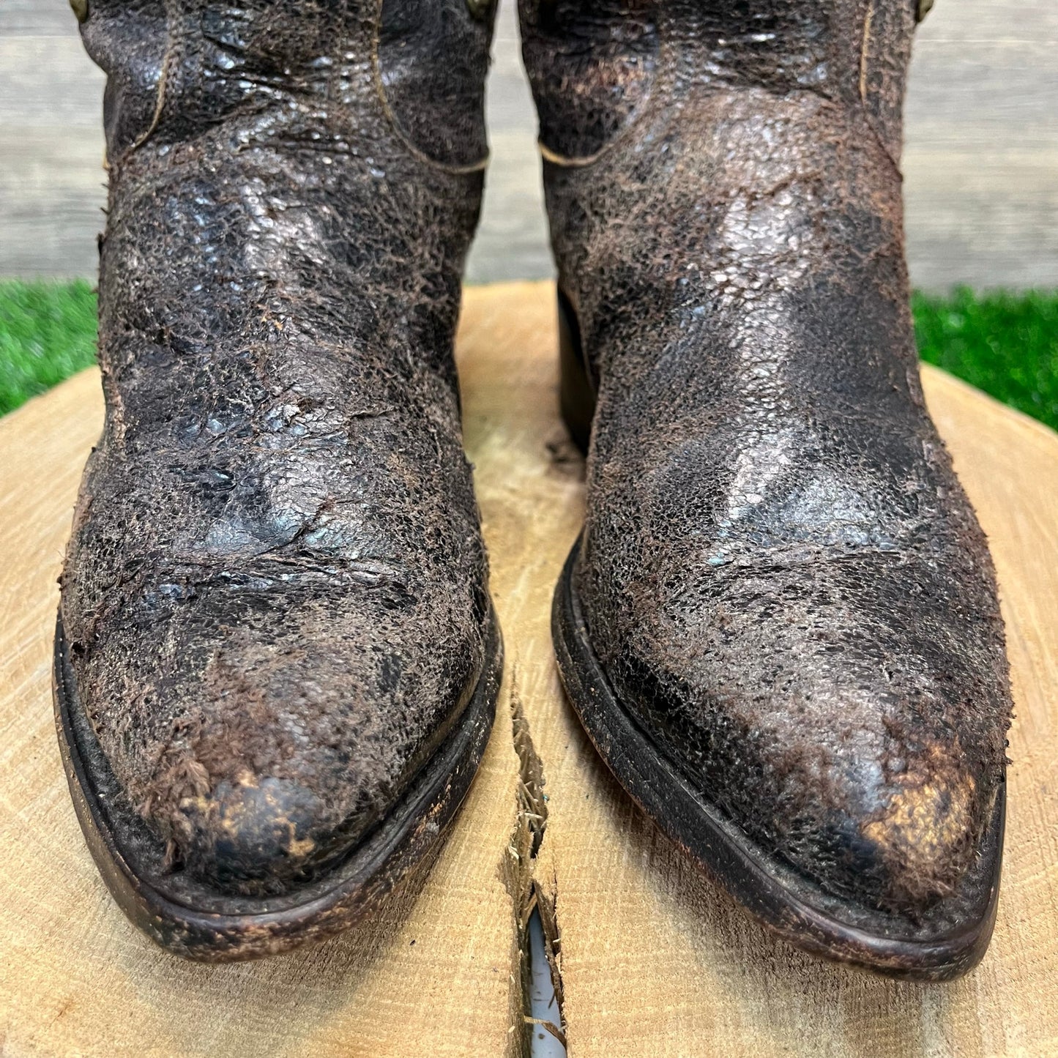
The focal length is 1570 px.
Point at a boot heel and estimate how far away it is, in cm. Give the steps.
Location: (573, 377)
Edge pixels: (561, 292), (584, 453)
Size in pixels = sqrt((584 - 561)**2 + (453 - 292)**2) = 163 px
Actual size ~ 4.8 cm
Distance from the camera = focal length * actual size / size in pixels = 1570 * 4.8 / 163 = 46.2 cm
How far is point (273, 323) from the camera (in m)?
0.350
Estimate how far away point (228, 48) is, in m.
0.360
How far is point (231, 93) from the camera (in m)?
0.363
